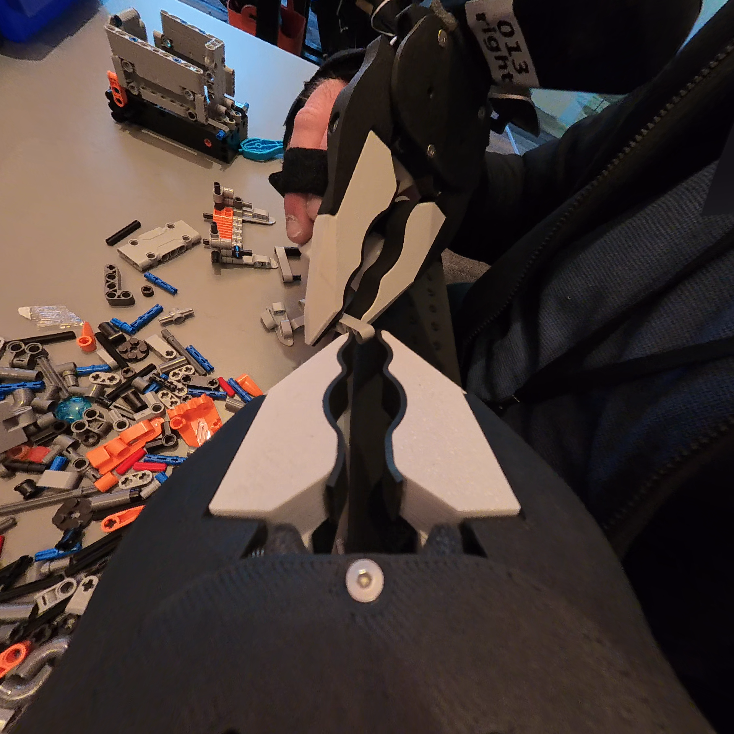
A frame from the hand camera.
Operator: In the actual world, pixel (525, 571) is how far from pixel (647, 487)?
Robot: approx 0.172 meters
Operator: what's the gap in depth from pixel (591, 558) to pixel (43, 516)
Robot: Roughly 0.101 meters farther from the camera.
Operator: distance from camera to pixel (265, 217)?
Robot: I'd estimate 0.299 meters.
Operator: For pixel (525, 571) and pixel (513, 139), whose distance to the camera is larger?
Robot: I'd go with pixel (513, 139).
Operator: As seen in the photo, which lies farther from the camera: pixel (595, 28) or pixel (647, 487)?
Robot: That would be pixel (647, 487).
